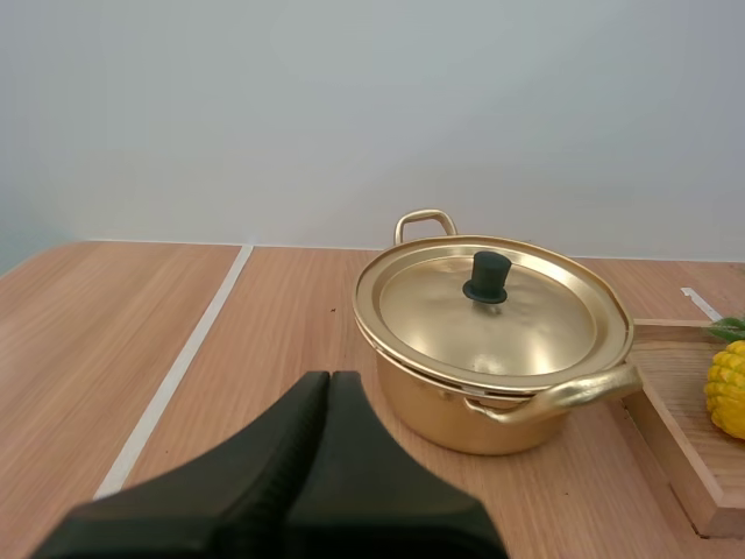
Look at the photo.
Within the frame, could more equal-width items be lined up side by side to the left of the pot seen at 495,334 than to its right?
yes

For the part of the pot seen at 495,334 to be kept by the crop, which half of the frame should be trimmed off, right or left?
left

